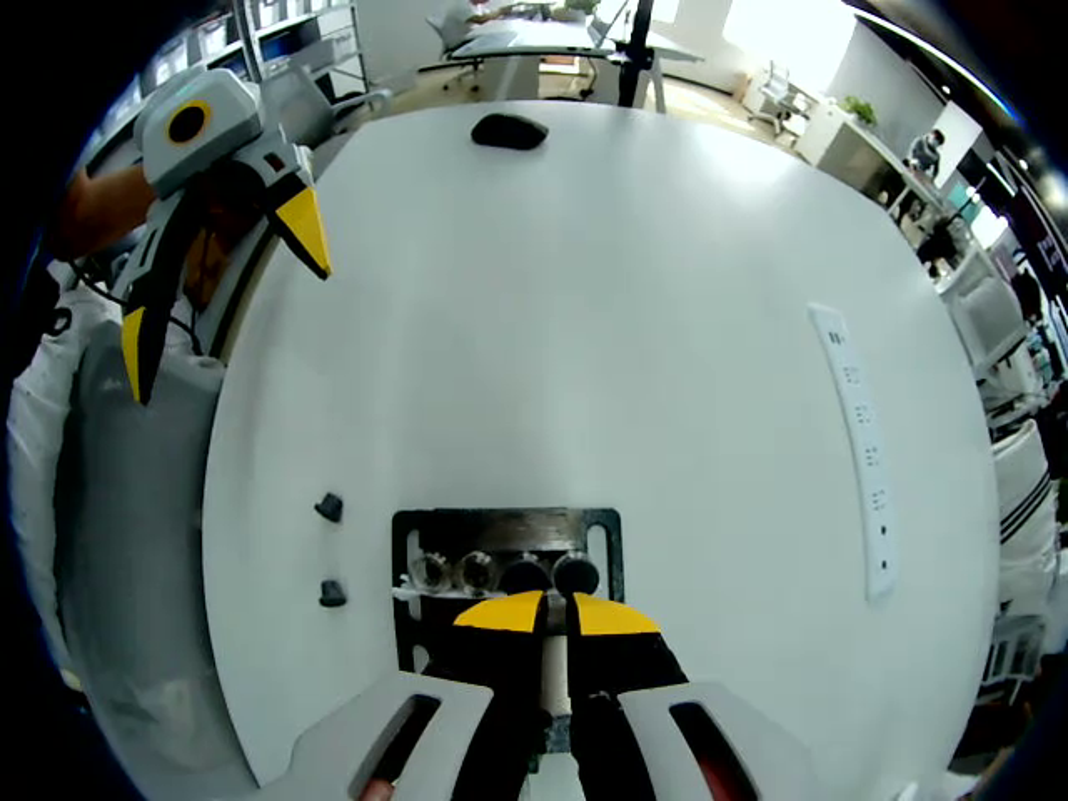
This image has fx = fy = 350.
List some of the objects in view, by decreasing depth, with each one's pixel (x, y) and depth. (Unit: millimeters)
1. black computer mouse: [516, 132]; 320 mm
2. white desk: [529, 304]; 255 mm
3. black rubber stopper: [331, 506]; 190 mm
4. black rubber stopper: [332, 594]; 171 mm
5. black rubber stopper: [569, 574]; 140 mm
6. black rubber stopper: [521, 574]; 139 mm

